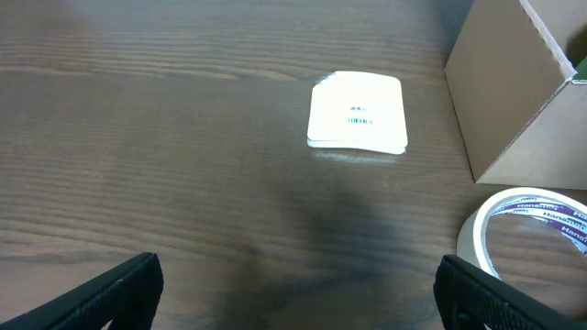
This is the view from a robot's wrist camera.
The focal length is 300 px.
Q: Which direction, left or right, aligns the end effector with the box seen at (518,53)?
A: right
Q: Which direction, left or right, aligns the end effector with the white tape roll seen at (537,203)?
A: right
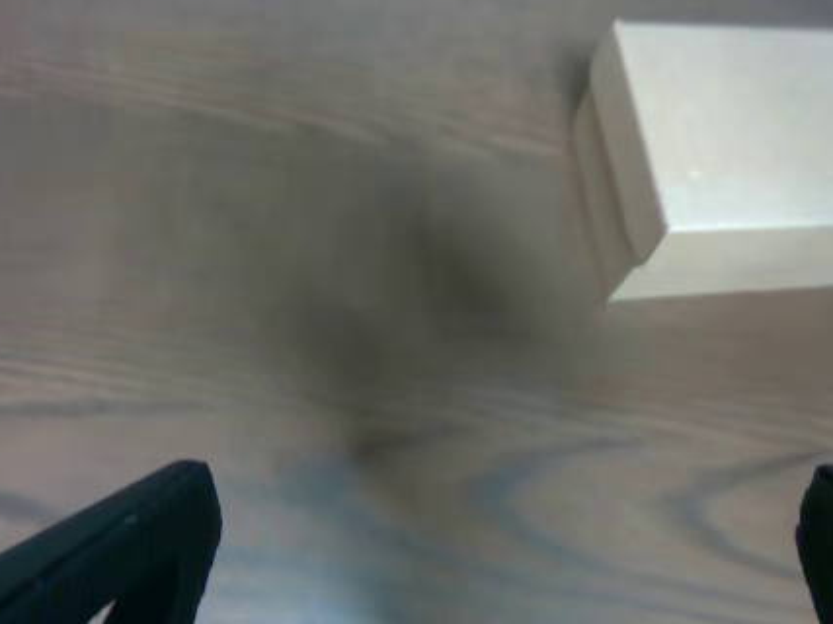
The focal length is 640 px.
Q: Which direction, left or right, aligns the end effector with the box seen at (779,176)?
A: right
